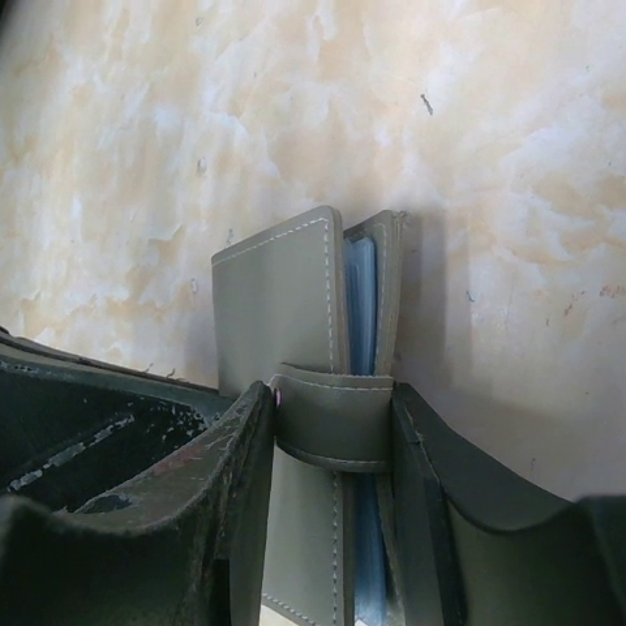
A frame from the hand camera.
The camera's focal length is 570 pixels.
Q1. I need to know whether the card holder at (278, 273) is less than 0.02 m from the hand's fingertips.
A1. No.

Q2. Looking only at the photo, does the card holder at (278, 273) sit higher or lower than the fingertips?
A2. Higher.

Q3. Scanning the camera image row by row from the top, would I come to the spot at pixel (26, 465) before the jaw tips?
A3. No.

